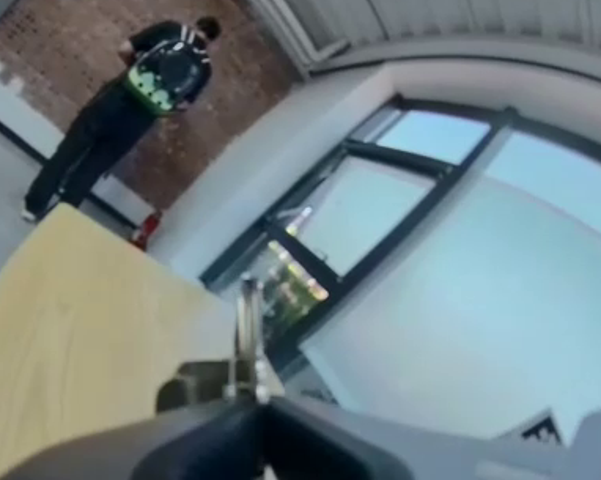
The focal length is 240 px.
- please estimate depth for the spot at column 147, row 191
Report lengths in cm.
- 216.7 cm
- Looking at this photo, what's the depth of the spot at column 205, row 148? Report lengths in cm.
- 236.6 cm
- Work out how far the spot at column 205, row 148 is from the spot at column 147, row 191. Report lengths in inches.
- 30.0 in
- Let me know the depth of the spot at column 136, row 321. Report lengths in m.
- 0.315 m
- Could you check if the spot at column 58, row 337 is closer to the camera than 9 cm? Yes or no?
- no
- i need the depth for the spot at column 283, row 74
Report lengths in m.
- 2.486 m
